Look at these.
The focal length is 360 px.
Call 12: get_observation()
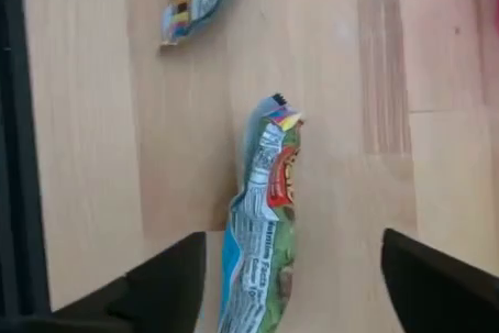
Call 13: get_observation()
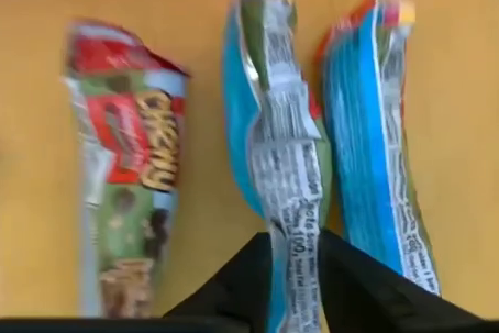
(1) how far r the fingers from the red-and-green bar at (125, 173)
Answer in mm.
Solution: 56 mm away.
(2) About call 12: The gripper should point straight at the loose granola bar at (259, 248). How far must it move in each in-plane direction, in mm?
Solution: Correction is 10 mm left and 18 mm down.
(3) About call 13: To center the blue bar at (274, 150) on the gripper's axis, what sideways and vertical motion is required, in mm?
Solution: The offset is 6 mm left and 31 mm up.
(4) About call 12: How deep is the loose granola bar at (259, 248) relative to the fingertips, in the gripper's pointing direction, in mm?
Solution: Around 28 mm to go.
